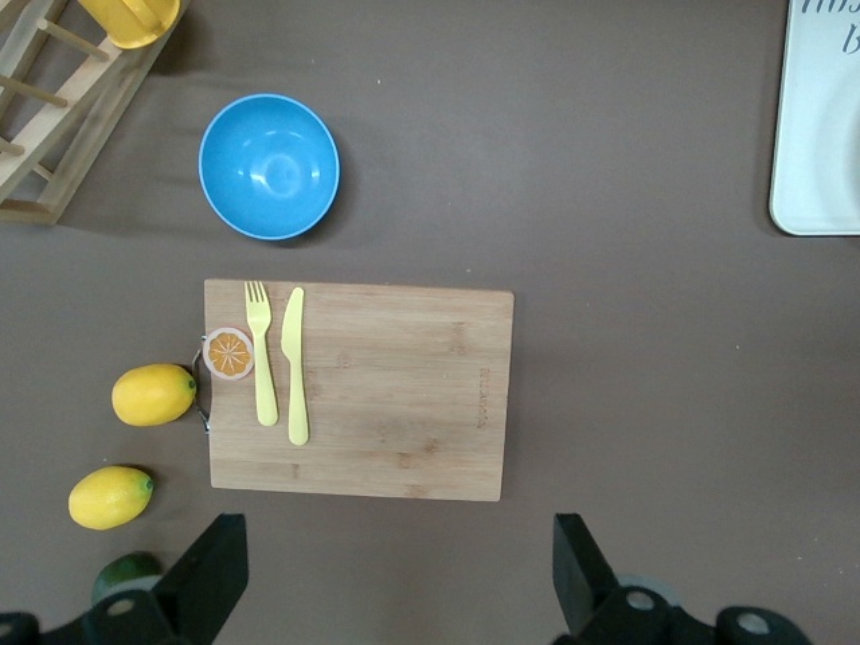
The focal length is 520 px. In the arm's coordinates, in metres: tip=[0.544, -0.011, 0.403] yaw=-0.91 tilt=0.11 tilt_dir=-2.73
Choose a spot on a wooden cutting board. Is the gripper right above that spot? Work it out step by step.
Wooden cutting board: at (407, 363)
Where the gripper would land: (434, 315)
Gap right in the picture ≈ -0.029 m
Gap up in the picture ≈ -0.052 m
Picture right, in the arm's axes = (cos(yaw), sin(yaw)) = (cos(-0.91), sin(-0.91)) = (0.614, -0.790)
Picture up, in the arm's axes = (-sin(yaw), cos(yaw)) = (0.790, 0.614)
Move = gap right × picture right + gap up × picture up = -0.029 × (0.614, -0.790) + (-0.052) × (0.790, 0.614) = (-0.059, -0.009) m
Target = tip + move = (0.544, -0.011) + (-0.059, -0.009) = (0.485, -0.020) m
Length of the move = √((-0.059)² + (-0.009)²) = 0.060 m
Lined up (within 0.02 m)? 0.060 ≥ 0.02, so no
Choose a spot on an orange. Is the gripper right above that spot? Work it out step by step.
Orange: at (229, 350)
Where the gripper would land: (434, 315)
Gap right in the picture ≈ -0.220 m
Gap up in the picture ≈ -0.033 m
Picture right, in the arm's axes = (cos(yaw), sin(yaw)) = (cos(-0.91), sin(-0.91)) = (0.614, -0.790)
Picture up, in the arm's axes = (-sin(yaw), cos(yaw)) = (0.790, 0.614)
Move = gap right × picture right + gap up × picture up = -0.220 × (0.614, -0.790) + (-0.033) × (0.790, 0.614) = (-0.161, 0.154) m
Target = tip + move = (0.544, -0.011) + (-0.161, 0.154) = (0.383, 0.143) m
Length of the move = √((-0.161)² + 0.154²) = 0.223 m
Lined up (within 0.02 m)? 0.223 ≥ 0.02, so no
